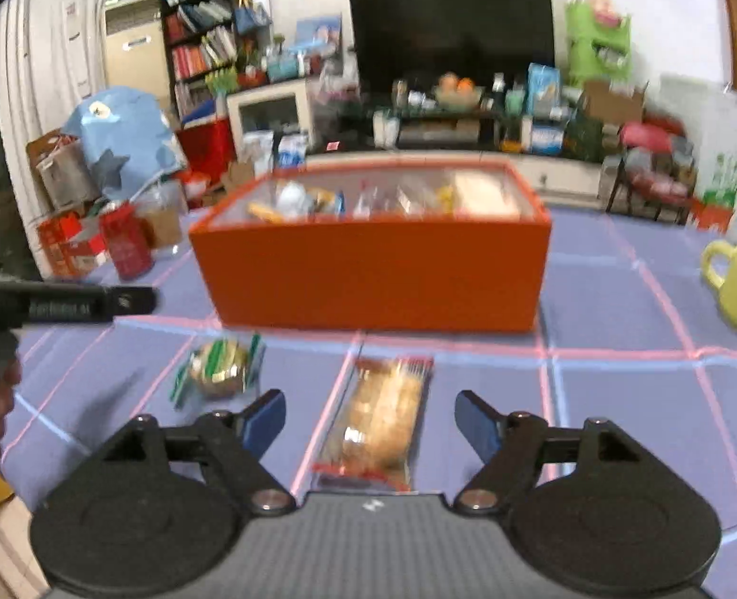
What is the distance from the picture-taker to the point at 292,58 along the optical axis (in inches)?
57.18

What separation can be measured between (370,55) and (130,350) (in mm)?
1798

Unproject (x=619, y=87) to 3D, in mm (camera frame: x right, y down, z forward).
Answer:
(1145, -995, 1104)

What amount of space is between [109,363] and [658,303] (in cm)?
57.8

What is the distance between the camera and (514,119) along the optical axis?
1.357 metres

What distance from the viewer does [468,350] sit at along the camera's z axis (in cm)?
26.7

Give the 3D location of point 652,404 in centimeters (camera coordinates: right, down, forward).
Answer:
(21.0, 7.6, 19.1)

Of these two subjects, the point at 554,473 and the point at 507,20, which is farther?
the point at 507,20

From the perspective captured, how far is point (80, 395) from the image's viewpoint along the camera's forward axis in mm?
255

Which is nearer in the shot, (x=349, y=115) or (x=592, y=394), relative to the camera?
(x=592, y=394)

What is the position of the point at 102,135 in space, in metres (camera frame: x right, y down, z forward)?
(-1.117, -0.696, 1.055)

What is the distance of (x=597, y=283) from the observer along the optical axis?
32.1cm

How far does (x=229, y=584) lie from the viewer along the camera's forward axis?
35 millimetres

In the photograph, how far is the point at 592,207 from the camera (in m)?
1.360

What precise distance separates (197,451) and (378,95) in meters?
1.853

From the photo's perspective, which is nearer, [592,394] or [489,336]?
[592,394]

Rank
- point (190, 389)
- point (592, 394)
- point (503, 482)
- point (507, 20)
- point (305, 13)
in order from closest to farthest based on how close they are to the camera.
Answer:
point (503, 482) < point (592, 394) < point (190, 389) < point (507, 20) < point (305, 13)

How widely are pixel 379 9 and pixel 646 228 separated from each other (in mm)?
1681

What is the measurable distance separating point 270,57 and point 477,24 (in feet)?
3.538

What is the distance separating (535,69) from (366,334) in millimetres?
1570

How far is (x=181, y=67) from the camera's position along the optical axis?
1732mm

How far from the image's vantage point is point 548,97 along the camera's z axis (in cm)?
124.6

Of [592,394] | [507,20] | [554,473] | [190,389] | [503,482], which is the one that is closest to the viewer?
[503,482]
